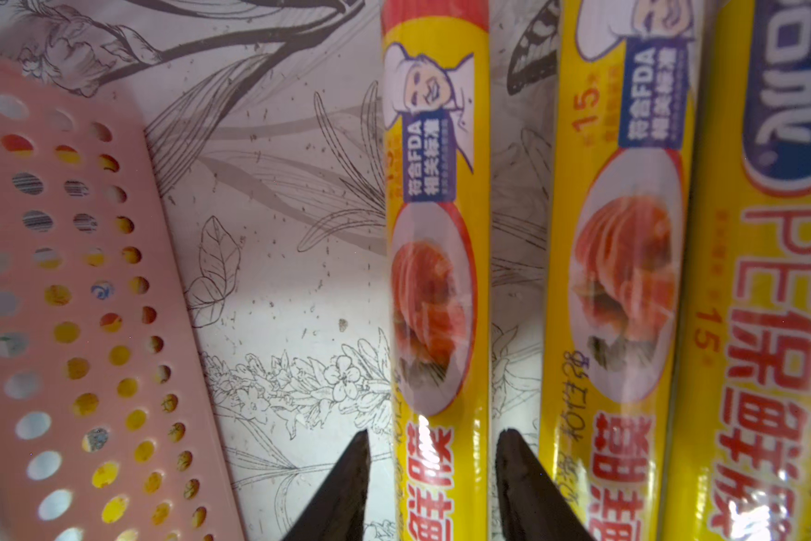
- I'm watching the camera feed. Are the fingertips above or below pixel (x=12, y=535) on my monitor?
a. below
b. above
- b
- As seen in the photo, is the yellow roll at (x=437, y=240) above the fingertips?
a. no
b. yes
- b
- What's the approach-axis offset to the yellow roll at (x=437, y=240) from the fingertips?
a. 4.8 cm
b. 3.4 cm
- b
